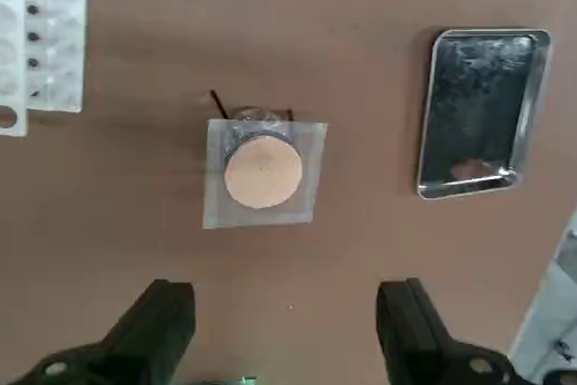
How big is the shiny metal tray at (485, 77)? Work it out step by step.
Actual span ≈ 26.4 cm
Edges: (473, 192), (493, 29)
Apparent span = sqrt((493 - 473)^2 + (192 - 29)^2) = 164 px
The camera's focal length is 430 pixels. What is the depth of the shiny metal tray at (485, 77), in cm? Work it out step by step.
Distance = focal length * actual span / apparent span = 430 * 26.4 / 164 = 69.2 cm
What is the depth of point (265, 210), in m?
0.48
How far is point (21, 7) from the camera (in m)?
0.36
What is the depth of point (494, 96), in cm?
67.2
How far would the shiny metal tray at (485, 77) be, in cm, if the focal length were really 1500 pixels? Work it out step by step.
Distance = focal length * actual span / apparent span = 1500 * 26.4 / 164 = 241.5 cm
